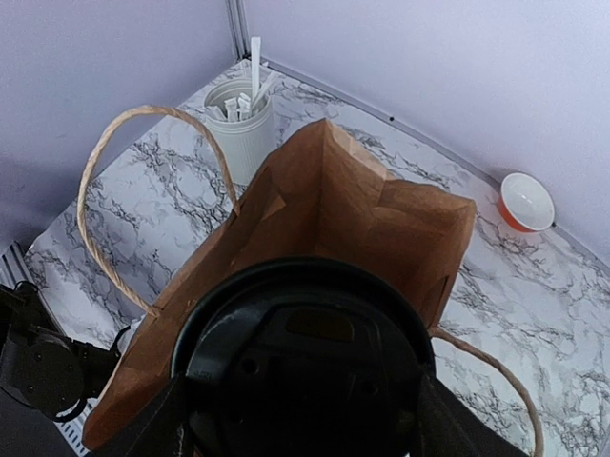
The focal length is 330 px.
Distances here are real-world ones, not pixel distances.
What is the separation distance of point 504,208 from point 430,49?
300 mm

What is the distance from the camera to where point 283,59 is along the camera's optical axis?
0.74 meters

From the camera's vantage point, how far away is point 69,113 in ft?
1.67

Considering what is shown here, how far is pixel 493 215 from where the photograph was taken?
52.9 centimetres

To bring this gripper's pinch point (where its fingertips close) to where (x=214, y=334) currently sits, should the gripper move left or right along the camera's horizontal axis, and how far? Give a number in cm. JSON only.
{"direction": "left", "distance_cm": 2.5}

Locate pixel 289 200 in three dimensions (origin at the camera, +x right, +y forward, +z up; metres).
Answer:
(-0.006, 0.247, 0.019)

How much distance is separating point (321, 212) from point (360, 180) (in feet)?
0.24

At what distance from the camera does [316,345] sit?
0.295 ft

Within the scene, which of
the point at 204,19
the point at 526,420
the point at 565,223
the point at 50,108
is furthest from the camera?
the point at 204,19

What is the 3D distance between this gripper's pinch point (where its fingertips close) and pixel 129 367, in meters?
0.12

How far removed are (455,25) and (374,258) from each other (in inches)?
16.36

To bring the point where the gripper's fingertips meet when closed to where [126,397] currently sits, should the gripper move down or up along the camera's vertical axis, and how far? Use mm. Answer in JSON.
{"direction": "down", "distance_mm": 46}

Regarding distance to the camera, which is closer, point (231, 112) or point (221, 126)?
point (231, 112)

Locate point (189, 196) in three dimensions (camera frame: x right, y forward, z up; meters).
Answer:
(-0.193, 0.564, 0.052)

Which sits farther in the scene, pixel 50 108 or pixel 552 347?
pixel 50 108

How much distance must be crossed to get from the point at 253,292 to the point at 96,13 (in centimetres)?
63.8

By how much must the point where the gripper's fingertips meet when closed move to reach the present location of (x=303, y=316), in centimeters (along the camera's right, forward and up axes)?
(0.1, 0.0, 2.5)

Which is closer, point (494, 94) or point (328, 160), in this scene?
point (328, 160)

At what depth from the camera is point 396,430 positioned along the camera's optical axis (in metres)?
0.08

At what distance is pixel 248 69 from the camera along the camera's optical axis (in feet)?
2.42

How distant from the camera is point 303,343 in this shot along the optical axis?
3.55 inches

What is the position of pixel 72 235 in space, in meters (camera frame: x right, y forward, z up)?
(-0.434, 0.535, -0.019)

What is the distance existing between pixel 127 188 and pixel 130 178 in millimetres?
25

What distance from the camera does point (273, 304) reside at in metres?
0.09

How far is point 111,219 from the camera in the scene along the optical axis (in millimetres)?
549

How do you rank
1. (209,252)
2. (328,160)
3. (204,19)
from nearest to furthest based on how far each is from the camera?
1. (209,252)
2. (328,160)
3. (204,19)

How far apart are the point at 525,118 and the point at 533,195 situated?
0.485ft
